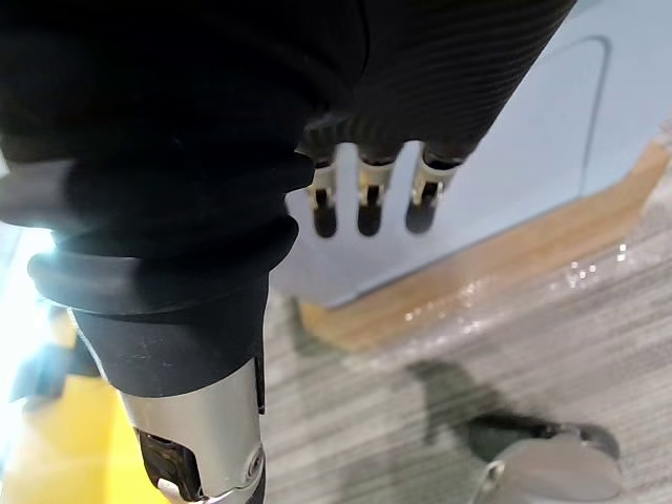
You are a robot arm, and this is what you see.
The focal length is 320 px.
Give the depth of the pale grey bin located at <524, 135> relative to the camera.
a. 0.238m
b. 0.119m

a. 0.238m

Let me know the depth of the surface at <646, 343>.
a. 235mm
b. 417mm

b. 417mm

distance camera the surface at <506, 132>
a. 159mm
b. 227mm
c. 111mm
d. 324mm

b. 227mm

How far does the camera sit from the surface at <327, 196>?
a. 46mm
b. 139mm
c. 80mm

b. 139mm

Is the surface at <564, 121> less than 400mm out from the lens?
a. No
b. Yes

b. Yes

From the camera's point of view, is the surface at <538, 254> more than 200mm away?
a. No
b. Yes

b. Yes

